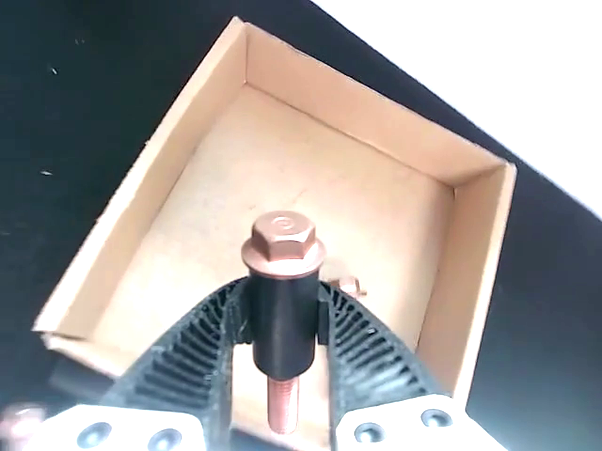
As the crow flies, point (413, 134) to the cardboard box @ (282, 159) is 7.1 centimetres.
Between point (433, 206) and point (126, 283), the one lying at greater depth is point (433, 206).
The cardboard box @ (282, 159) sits 23.6 centimetres from the camera.
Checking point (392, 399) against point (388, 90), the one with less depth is point (392, 399).
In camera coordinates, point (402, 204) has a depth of 24.7 centimetres.
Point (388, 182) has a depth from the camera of 24.7 centimetres.
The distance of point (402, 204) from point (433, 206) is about 1.9 centimetres.
